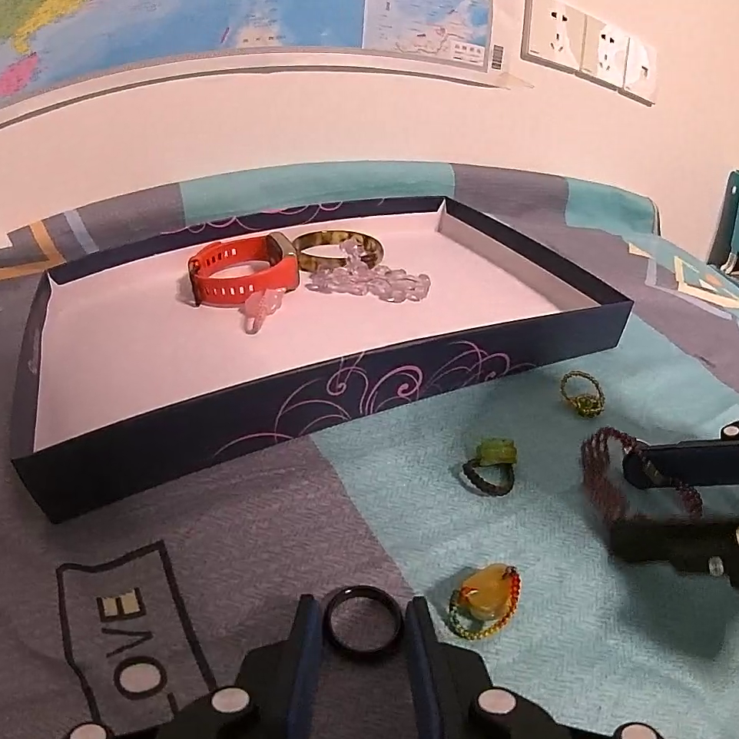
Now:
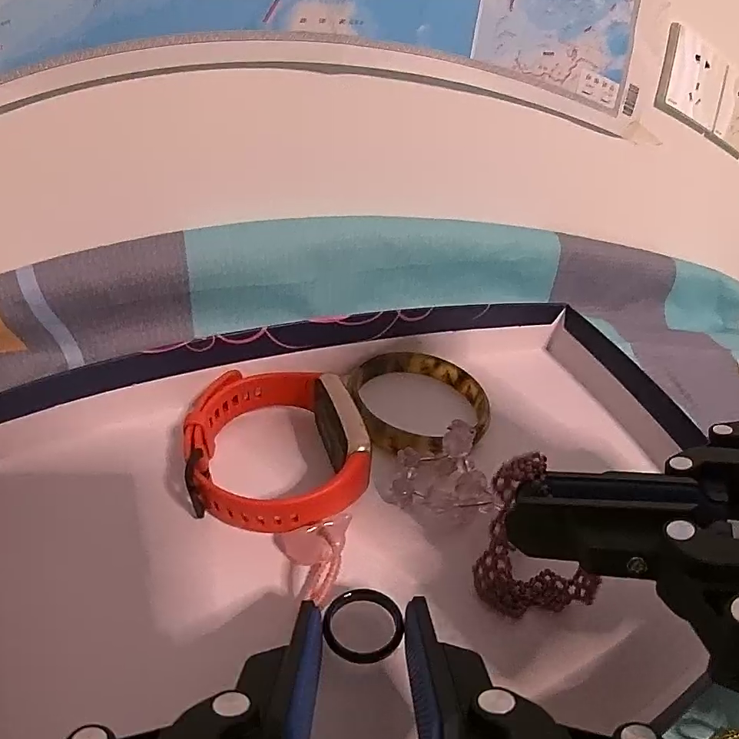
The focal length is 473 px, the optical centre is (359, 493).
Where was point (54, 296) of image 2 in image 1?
[92, 226]
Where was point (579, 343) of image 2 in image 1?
[456, 219]
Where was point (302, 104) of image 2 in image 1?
[249, 94]
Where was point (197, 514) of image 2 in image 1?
[198, 304]
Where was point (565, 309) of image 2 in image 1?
[445, 199]
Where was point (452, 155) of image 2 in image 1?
[358, 116]
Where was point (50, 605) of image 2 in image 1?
[102, 352]
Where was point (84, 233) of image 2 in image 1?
[110, 187]
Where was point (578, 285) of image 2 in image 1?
[475, 198]
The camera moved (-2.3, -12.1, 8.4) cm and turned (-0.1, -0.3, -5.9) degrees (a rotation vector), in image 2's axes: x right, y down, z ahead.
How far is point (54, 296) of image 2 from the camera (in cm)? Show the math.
Same point in image 1: (92, 226)
Lens distortion: too large to triangulate
Depth by eye ≈ 19.2 cm
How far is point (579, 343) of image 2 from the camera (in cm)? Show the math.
Same point in image 1: (456, 219)
Lens distortion: too large to triangulate
Depth by eye ≈ 23.1 cm
